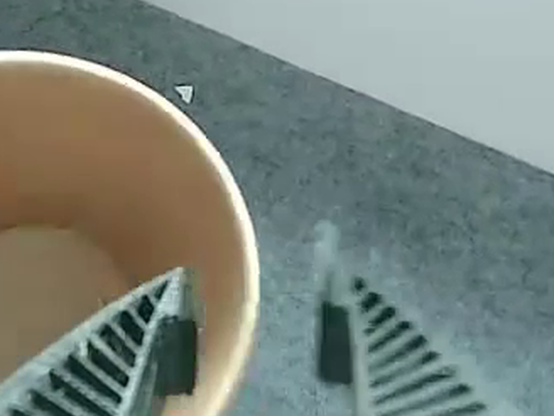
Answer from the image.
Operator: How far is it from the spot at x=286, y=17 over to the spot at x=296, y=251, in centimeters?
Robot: 12.6 centimeters
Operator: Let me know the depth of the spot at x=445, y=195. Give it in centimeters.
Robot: 41.4 centimeters
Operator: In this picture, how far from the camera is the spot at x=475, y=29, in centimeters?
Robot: 36.9 centimeters
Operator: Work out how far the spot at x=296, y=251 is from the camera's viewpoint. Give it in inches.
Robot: 15.0 inches
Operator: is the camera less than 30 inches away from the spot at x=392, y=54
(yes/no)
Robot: yes
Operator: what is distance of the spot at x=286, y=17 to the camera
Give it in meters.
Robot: 0.404 meters
